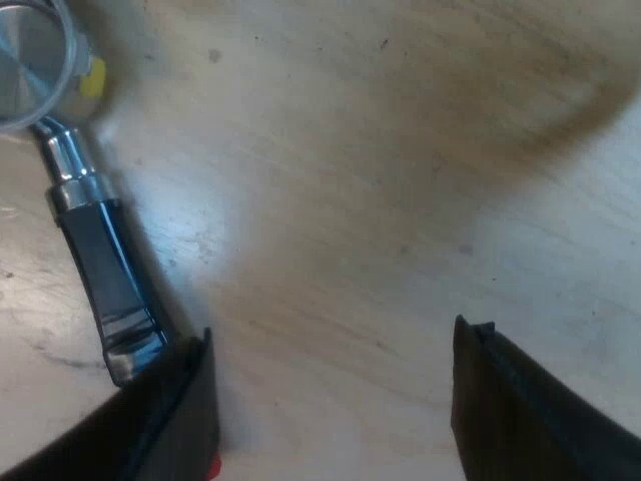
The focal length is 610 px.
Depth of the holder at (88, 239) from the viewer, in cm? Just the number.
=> 23.8
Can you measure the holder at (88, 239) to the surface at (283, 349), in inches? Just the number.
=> 3.7
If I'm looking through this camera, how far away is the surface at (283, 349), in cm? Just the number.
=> 27.2
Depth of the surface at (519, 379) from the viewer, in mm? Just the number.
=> 96
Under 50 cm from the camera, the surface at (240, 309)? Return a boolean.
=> true
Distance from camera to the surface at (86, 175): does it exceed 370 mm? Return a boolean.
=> false
